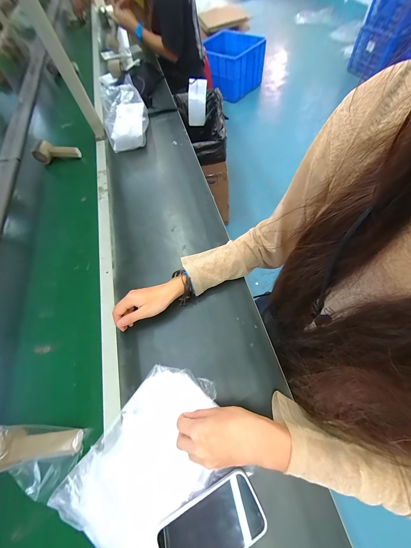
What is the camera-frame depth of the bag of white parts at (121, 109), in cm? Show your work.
Edges: (126, 76), (143, 146)
Actual span across the view ≈ 27.4 cm
Apparent span = sqrt((143 - 126)^2 + (146 - 76)^2) = 72 px
Focal length ≈ 200 px
Depth = focal length * actual span / apparent span = 200 * 27.4 / 72 = 76.1 cm
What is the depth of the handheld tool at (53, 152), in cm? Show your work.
Edges: (33, 148), (81, 158)
Actual span across the view ≈ 16.1 cm
Apparent span = sqrt((81 - 33)^2 + (158 - 148)^2) = 49 px
Depth = focal length * actual span / apparent span = 200 * 16.1 / 49 = 65.7 cm
